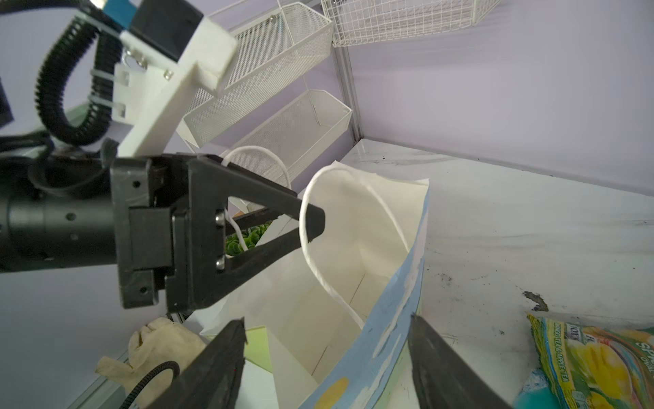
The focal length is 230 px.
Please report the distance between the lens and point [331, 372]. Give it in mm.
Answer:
133
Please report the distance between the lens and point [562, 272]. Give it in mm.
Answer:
362
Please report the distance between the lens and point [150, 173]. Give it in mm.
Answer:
101
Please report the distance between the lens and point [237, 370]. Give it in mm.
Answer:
89
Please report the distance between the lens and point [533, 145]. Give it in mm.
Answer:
493
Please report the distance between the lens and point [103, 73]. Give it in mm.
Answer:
115
